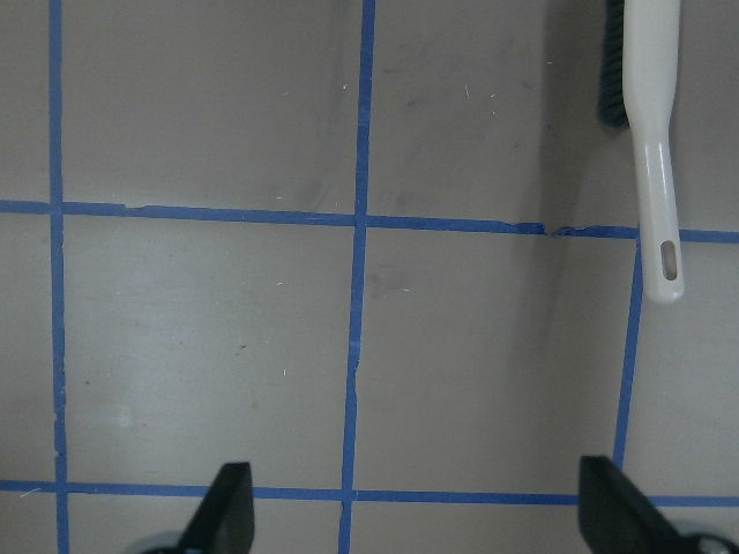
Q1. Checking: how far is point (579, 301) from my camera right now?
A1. 45.4 cm

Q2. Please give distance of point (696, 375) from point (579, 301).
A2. 12.7 cm

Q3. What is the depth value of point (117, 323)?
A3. 44.2 cm

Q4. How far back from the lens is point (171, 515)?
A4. 46.5 cm

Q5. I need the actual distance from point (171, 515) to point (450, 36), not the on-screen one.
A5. 46.5 cm

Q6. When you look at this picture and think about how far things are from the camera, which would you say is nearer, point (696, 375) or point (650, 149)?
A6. Point (650, 149)

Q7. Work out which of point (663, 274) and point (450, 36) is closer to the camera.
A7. Point (663, 274)

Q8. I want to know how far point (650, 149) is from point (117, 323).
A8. 43.4 cm

